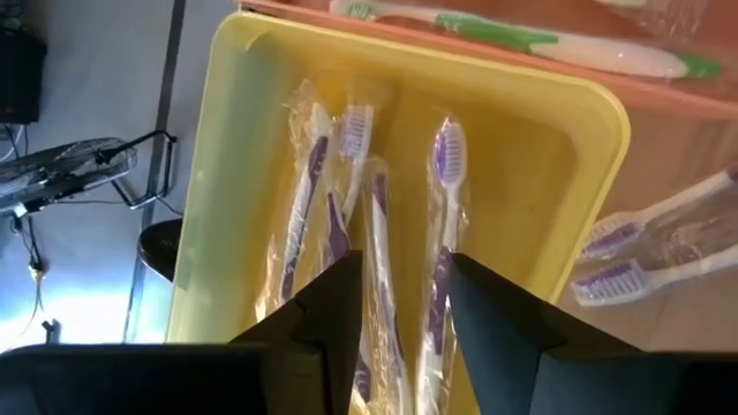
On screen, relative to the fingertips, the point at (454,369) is lower.
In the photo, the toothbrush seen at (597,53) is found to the right of the gripper.
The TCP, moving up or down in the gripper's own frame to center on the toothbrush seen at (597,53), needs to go 64mm up.
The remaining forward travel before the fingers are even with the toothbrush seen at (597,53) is 70mm.
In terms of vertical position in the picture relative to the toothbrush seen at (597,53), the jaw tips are further down.
